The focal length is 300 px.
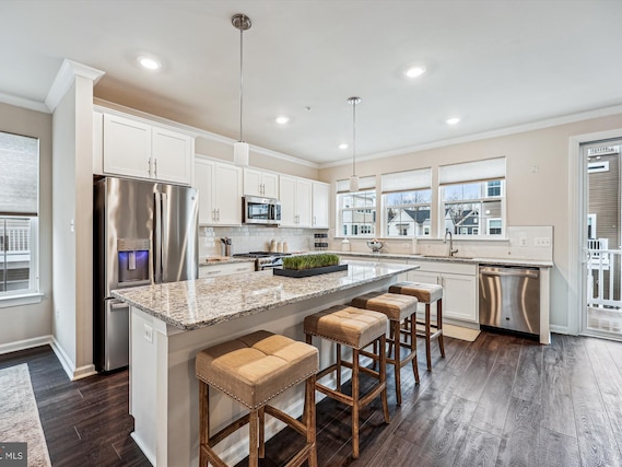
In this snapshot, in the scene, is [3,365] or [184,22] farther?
[3,365]

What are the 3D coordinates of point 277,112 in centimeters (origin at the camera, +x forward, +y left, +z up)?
(361, 42, 147)

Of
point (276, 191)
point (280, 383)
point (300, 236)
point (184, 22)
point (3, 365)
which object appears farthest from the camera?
point (300, 236)

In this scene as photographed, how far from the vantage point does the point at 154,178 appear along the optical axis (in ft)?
10.4

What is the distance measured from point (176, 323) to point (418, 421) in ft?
5.91

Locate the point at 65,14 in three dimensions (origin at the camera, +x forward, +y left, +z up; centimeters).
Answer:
(195, 165, 147)

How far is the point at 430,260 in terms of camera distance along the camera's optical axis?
4.36 meters

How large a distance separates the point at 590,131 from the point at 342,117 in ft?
9.75

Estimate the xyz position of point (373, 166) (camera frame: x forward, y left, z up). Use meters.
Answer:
(5.59, -1.15, 1.24)

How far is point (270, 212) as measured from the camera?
482 cm

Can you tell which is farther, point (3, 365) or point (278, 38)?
point (3, 365)

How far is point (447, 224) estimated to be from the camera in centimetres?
481

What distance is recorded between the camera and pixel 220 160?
4.26 metres

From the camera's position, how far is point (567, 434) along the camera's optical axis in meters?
1.96

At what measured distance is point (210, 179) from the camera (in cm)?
411

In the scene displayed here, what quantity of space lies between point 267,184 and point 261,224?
0.70m

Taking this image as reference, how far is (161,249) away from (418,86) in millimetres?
3030

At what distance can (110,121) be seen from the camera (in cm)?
281

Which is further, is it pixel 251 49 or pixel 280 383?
pixel 251 49

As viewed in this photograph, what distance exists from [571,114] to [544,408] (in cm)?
343

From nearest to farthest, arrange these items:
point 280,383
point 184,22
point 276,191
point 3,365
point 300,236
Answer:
point 280,383 → point 184,22 → point 3,365 → point 276,191 → point 300,236

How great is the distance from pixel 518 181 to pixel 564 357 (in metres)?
2.23

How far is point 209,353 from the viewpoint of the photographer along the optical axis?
1.43 m
